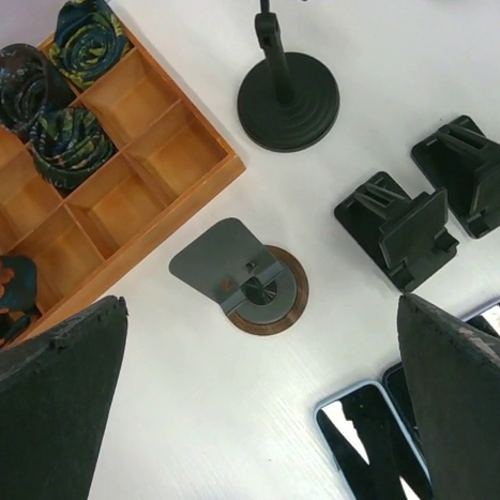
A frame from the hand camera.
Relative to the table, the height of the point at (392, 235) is 4.1 inches.
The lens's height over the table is 18.9 inches.
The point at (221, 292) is 2.9 inches above the table.
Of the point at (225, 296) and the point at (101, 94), the point at (225, 296) is higher.
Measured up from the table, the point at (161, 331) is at 0.0 inches.
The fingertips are 13.1 inches off the table.
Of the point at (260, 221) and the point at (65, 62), the point at (65, 62) is higher.
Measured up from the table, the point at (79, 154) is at 2.4 inches.
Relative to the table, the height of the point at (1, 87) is 2.2 inches.
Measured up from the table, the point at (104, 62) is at 1.9 inches.
